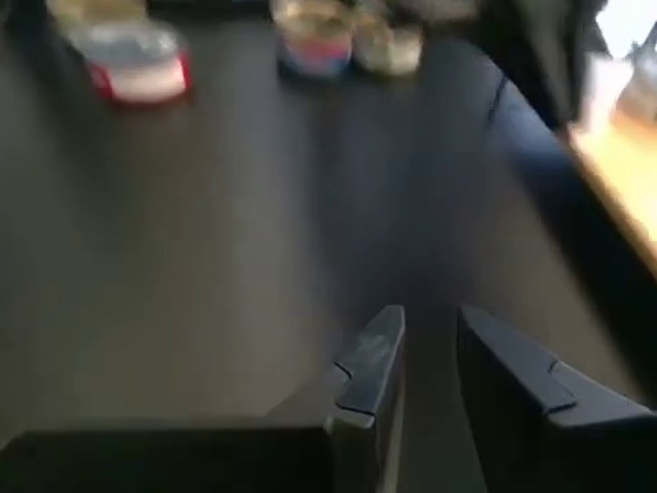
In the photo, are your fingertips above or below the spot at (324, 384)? above
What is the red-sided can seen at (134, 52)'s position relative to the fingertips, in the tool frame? left 24.1cm, then up 8.0cm, then forward 32.6cm
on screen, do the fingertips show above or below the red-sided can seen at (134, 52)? below
